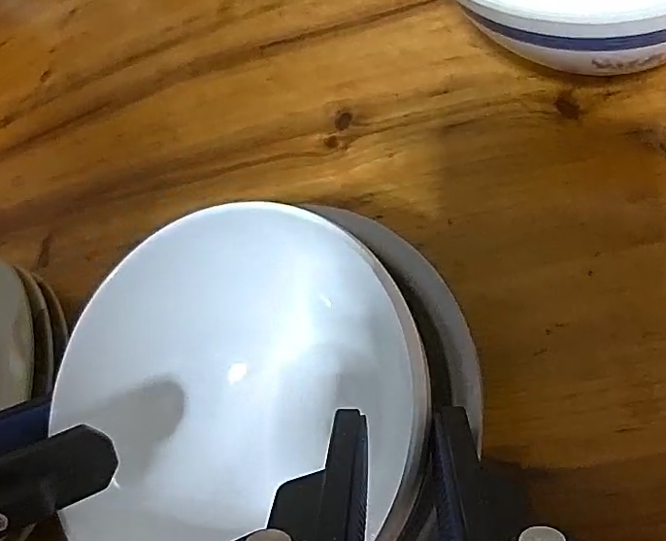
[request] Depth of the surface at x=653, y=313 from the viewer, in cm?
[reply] 15.9cm
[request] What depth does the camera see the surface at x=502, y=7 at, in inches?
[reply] 6.0in
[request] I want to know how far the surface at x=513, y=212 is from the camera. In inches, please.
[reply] 7.6in
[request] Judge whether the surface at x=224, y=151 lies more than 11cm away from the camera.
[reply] yes
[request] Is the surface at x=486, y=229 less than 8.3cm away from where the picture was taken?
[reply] no
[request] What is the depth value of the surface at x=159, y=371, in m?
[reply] 0.176m
